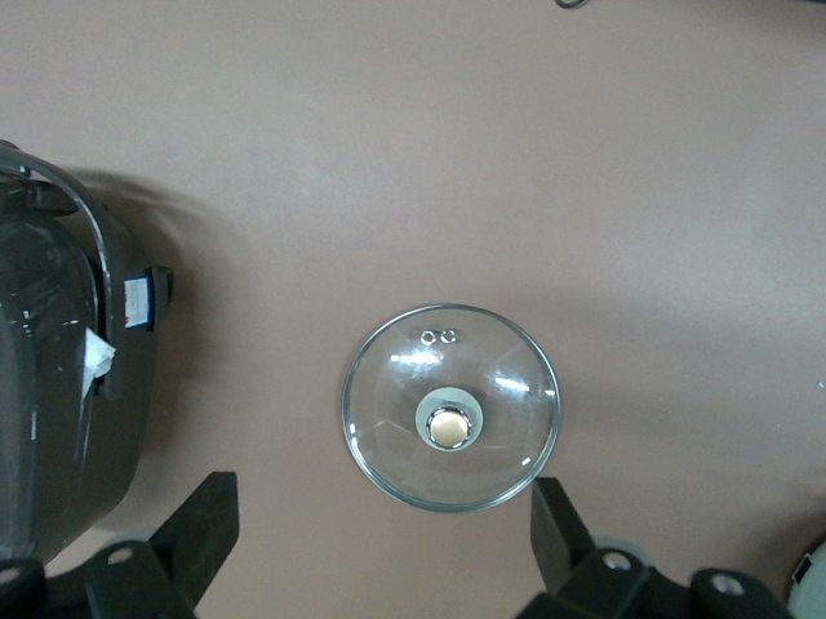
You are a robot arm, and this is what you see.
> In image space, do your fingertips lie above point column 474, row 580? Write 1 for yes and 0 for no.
1
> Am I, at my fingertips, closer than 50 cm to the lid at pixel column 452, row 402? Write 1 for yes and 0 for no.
1
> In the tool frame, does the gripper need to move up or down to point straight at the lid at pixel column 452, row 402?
down
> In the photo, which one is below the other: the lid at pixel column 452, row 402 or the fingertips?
the fingertips
